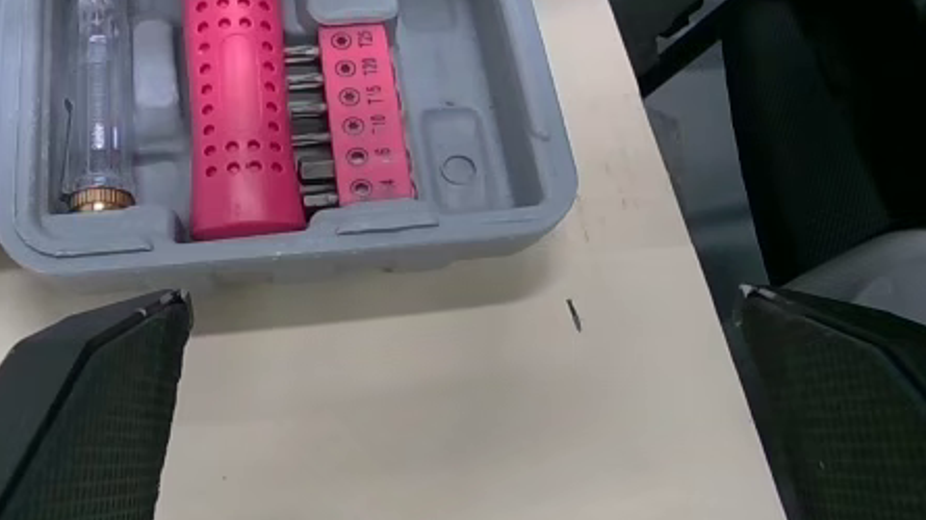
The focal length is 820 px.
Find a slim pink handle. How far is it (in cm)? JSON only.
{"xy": [246, 182], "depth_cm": 16.3}
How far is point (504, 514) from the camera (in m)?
0.155
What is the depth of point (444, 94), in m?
0.190
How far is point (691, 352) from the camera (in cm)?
17.2
